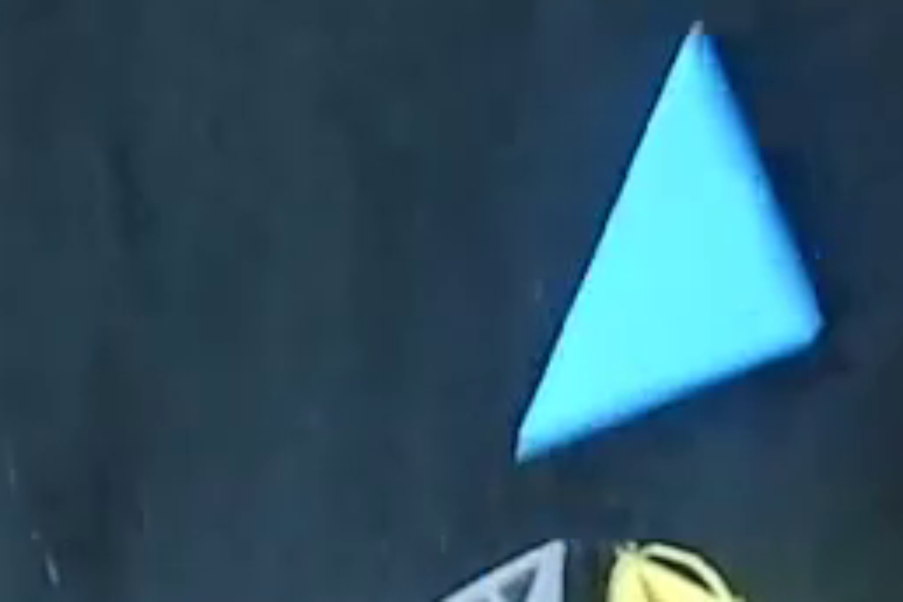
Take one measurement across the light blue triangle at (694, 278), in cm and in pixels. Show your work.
True size ≈ 2.5 cm
Edges: (601, 238), (819, 332)
Size in pixels = √((819 - 601)² + (332 - 238)²) = 237 px
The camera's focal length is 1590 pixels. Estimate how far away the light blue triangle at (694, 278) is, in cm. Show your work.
Distance = focal length · true size / size in pixels = 1590 · 2.5 / 237 = 16.8 cm
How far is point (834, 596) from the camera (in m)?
0.168
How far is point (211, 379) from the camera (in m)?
0.178
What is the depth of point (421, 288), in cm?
17.4
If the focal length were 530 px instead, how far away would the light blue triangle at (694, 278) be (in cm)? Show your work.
Distance = focal length · true size / size in pixels = 530 · 2.5 / 237 = 5.6 cm
